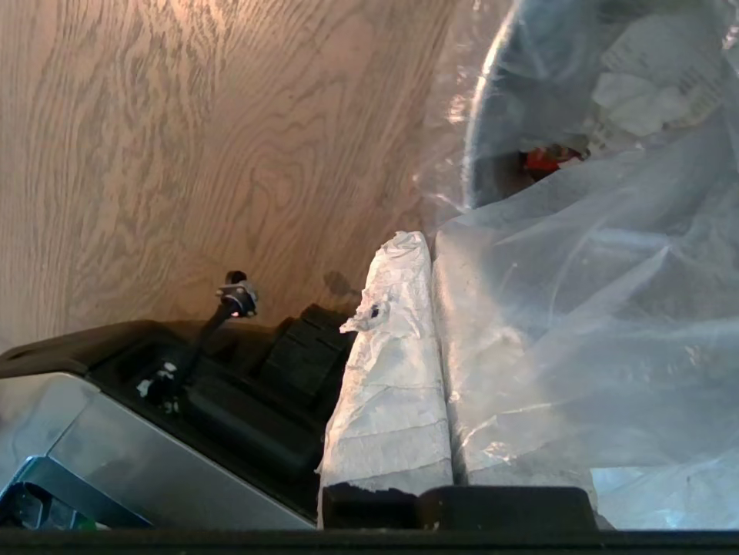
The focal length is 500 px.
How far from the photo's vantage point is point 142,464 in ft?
1.094

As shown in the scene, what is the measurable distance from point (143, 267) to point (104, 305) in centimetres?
9.6

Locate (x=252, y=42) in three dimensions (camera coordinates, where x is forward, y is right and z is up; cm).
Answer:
(46.9, -11.0, 22.2)

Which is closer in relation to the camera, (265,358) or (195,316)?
(265,358)

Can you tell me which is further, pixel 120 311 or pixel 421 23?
pixel 120 311

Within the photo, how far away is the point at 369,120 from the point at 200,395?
28.1 centimetres

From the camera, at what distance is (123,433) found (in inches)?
12.97

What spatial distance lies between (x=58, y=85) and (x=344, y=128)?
13.33 inches

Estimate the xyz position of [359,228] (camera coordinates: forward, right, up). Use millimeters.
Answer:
(503, -11, 49)

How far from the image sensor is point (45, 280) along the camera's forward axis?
0.670 m

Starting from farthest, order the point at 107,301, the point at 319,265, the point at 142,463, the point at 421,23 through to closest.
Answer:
the point at 107,301 > the point at 319,265 > the point at 421,23 > the point at 142,463

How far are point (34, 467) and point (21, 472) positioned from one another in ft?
0.058

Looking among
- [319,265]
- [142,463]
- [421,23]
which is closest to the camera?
[142,463]

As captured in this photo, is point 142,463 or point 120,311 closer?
point 142,463

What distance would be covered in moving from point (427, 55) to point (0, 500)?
0.520m

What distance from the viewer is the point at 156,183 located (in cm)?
56.1

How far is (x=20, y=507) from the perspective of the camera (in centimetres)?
45.7

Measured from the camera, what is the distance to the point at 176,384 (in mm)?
359

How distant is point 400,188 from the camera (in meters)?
0.477

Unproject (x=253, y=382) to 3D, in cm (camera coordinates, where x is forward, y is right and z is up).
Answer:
(39.4, -9.2, -8.3)

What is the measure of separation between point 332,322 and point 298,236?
0.349 ft

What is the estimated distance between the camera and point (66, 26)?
52.5 centimetres

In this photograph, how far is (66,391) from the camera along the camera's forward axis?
332 mm
